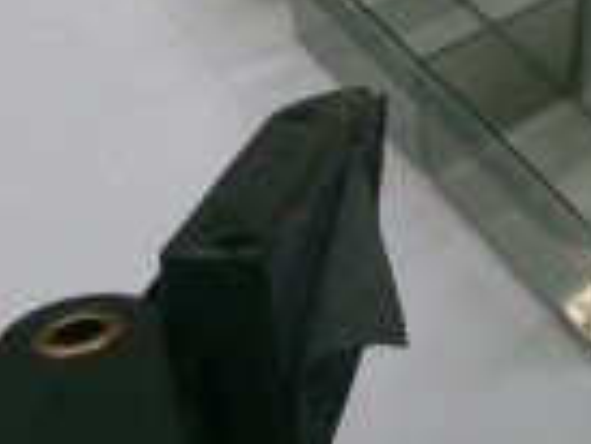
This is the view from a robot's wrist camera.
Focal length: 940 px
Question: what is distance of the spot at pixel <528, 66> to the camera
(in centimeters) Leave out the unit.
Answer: 21.3

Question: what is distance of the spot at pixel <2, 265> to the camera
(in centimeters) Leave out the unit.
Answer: 22.6

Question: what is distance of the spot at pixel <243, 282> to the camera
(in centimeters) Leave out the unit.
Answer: 6.9

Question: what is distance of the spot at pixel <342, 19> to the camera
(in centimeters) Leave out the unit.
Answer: 21.1

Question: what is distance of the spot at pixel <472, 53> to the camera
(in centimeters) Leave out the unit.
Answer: 19.9

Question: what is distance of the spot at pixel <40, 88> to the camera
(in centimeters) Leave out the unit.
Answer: 25.9

